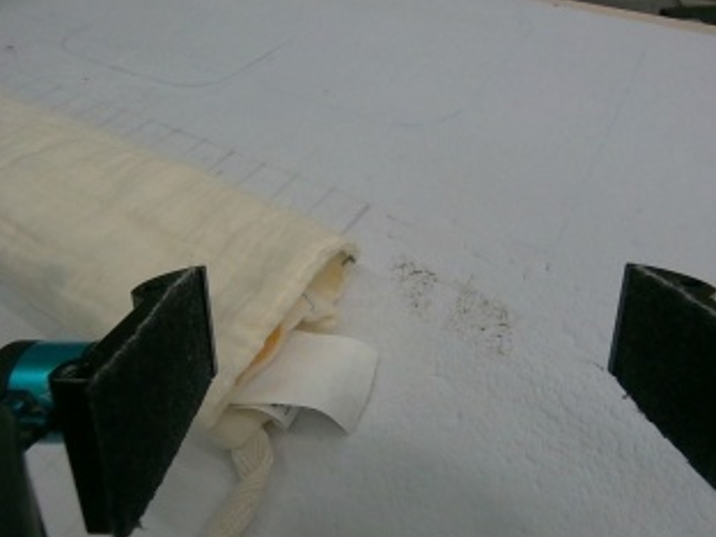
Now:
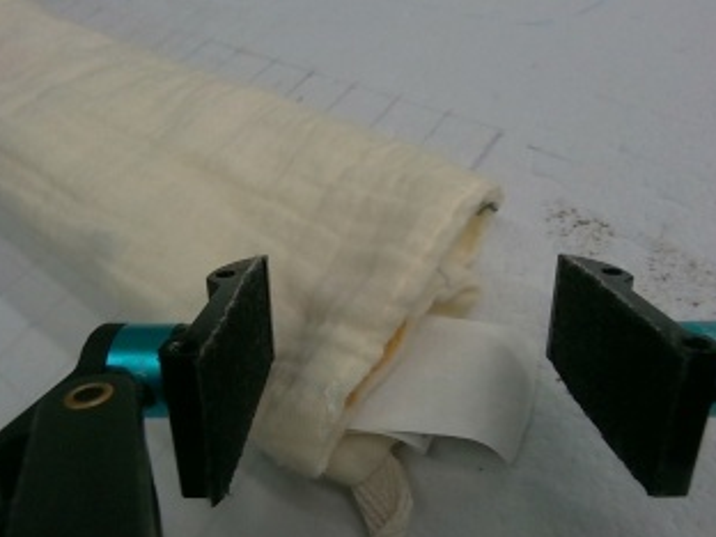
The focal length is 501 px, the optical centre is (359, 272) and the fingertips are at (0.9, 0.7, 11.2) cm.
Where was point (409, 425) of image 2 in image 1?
[278, 400]
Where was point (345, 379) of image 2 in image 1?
[237, 364]
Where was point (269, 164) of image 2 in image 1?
[190, 219]
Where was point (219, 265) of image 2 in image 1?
[145, 279]
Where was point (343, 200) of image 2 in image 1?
[241, 244]
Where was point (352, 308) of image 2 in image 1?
[244, 312]
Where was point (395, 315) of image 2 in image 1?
[274, 318]
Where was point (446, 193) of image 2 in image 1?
[314, 242]
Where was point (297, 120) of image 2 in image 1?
[215, 190]
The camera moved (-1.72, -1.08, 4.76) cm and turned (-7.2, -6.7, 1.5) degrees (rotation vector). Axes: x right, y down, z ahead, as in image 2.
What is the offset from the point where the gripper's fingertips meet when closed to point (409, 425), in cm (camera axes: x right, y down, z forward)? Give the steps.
Same point in image 1: (278, 400)
Lens distortion: small
Without the rotation = (278, 400) rotated by (7.2, 6.7, -1.5) degrees = (341, 335)
Shift in y = 335 - 425 = -90 px
Pixels from centre = 335 - 272 = 63 px
Depth = (focal length * move down - pixels from centre * move ahead) / shift = (501 * (-1.08) - 63 * 4.76) / (-90) = (-541.08 - 299.88) / (-90) = -840.96 / (-90) = 9.3 cm
Right of the camera = (x - centre x) * depth / focal length = (409 - 359) * 9.3 / 501 = 0.9 cm
Down from the camera = (y - centre y) * depth / focal length = (425 - 272) * 9.3 / 501 = 2.8 cm
Offset = (right, down, depth) - fingertips = (0.9, 2.8, 9.3) - (0.9, 0.7, 11.2) = (0.0, 2.1, -1.9) cm
Would closing now pinch that exact spot? maybe
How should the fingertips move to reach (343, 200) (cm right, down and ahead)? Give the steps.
Same point in image 1: (241, 244)
Lens distortion: small
Without the rotation = (241, 244) rotated by (7.2, 6.7, -1.5) degrees = (299, 184)
Shift in x = 299 - 343 = -44 px
Pixels from centre = 299 - 359 = -60 px
Depth = (focal length * move right - pixels from centre * move ahead) / shift = (501 * (-1.72) - (-60) * 4.76) / (-44) = (-861.72 - (-285.6)) / (-44) = -576.12 / (-44) = 13.1 cm
Right of the camera = (x - centre x) * depth / focal length = (343 - 359) * 13.1 / 501 = -0.4 cm
Down from the camera = (y - centre y) * depth / focal length = (200 - 272) * 13.1 / 501 = -1.9 cm
Offset = (right, down, depth) - fingertips = (-0.4, -1.9, 13.1) - (0.9, 0.7, 11.2) = (-1.3, -2.6, 1.9) cm
Would closing now pinch that exact spot? no
